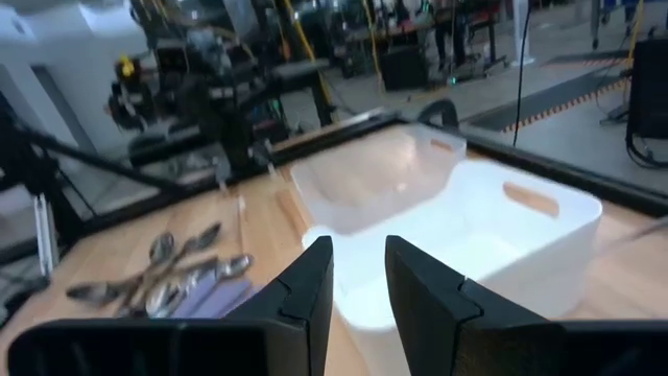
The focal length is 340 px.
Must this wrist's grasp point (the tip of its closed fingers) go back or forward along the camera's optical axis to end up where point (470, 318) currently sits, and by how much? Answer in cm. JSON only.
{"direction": "back", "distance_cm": 5.0}

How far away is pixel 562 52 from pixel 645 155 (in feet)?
8.53

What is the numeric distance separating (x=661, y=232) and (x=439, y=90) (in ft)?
13.38

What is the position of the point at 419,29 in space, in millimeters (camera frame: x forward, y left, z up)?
(4321, -1105, 2056)

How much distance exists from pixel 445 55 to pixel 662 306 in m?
4.69

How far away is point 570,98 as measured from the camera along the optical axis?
289.9 centimetres

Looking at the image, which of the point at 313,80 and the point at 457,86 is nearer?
the point at 313,80

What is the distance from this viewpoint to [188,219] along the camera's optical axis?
0.62m

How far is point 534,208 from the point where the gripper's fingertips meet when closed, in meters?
0.25

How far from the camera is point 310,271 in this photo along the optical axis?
0.254 ft

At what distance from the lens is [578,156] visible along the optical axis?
2.14 metres

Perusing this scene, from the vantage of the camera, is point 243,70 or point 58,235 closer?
point 58,235

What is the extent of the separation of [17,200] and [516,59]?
4832 millimetres

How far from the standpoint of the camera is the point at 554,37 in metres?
4.63

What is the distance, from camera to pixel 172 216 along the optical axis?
2.131ft

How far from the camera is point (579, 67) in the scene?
352.8cm

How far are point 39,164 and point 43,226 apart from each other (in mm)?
115

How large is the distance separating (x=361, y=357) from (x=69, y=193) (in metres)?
0.69

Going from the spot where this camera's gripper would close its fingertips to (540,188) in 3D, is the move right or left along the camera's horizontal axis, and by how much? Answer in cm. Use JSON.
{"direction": "right", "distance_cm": 15.6}

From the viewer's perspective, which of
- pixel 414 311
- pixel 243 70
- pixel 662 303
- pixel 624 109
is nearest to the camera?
pixel 414 311

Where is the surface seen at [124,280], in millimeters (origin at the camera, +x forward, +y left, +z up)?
(469, 291, -126)

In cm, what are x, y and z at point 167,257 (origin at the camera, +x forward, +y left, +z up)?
(50.4, 24.8, -10.1)

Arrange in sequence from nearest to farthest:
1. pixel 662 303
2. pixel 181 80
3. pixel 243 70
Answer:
pixel 662 303, pixel 181 80, pixel 243 70

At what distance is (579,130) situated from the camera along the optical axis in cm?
243.6

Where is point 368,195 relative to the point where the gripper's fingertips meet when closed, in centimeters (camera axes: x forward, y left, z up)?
(39.8, -4.3, 1.0)

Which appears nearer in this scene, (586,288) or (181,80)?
(586,288)

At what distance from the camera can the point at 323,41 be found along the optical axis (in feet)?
15.05
